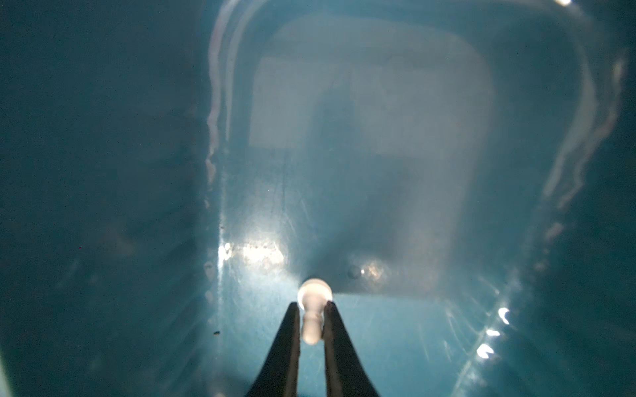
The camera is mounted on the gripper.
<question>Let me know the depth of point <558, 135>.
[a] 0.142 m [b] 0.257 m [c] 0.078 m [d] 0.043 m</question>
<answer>c</answer>
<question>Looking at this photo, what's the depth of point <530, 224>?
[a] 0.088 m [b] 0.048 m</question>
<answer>a</answer>
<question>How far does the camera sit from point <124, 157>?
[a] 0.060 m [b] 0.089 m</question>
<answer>a</answer>
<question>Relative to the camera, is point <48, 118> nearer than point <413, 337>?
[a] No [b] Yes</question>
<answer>b</answer>
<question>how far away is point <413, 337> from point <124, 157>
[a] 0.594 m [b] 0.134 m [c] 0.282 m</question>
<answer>b</answer>
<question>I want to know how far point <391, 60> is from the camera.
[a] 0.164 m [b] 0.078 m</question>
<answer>b</answer>
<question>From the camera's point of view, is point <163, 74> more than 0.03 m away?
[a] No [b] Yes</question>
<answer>b</answer>
